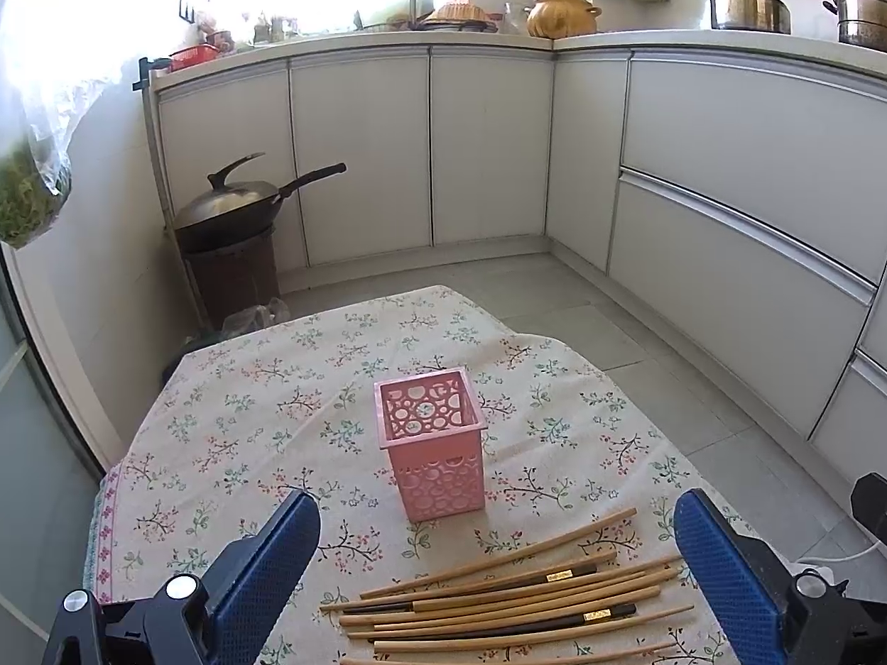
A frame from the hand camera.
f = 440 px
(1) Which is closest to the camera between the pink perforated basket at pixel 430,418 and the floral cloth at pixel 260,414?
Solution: the pink perforated basket
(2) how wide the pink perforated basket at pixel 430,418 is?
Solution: 68 mm
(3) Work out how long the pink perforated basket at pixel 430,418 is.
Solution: 120 mm
